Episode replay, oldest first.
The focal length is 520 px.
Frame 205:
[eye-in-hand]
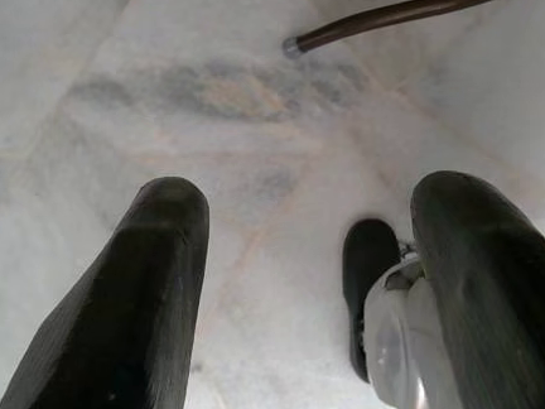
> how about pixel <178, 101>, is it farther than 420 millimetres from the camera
Yes
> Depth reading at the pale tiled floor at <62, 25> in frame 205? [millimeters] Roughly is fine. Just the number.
669
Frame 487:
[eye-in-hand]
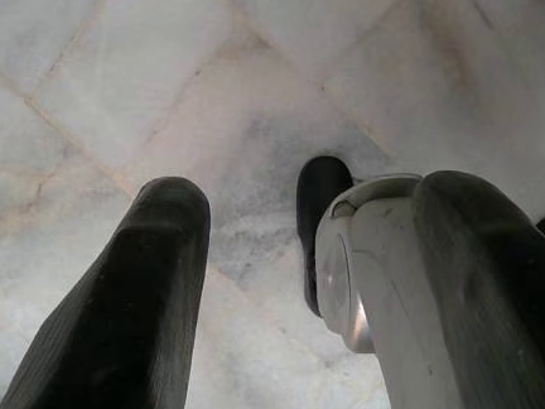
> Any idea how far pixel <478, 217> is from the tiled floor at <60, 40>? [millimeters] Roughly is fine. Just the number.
648
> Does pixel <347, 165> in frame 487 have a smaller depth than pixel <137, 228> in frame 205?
No
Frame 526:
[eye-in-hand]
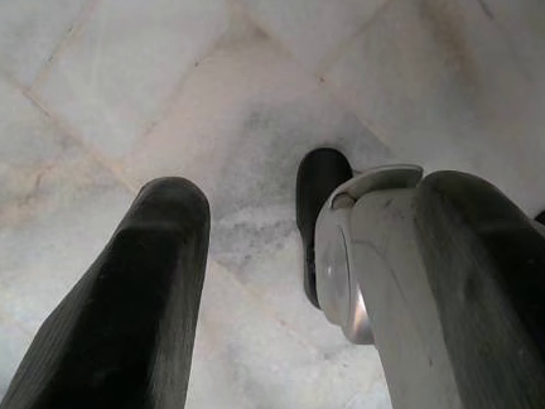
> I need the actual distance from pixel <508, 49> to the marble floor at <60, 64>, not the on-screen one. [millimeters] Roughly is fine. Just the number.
544
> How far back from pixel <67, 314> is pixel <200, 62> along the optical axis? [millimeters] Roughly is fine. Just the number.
552
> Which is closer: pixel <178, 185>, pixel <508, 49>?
pixel <178, 185>
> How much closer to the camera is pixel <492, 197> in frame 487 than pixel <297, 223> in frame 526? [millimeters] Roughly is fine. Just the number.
552
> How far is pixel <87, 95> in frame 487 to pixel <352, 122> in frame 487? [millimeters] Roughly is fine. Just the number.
327
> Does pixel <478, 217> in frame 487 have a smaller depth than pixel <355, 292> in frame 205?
Yes
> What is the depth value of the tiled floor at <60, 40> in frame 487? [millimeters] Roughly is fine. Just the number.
623
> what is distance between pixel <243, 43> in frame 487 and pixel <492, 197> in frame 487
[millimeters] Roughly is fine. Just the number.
568
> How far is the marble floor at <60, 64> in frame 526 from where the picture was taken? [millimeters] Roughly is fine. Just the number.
622
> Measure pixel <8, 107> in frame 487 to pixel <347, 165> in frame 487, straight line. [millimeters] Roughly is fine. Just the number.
426
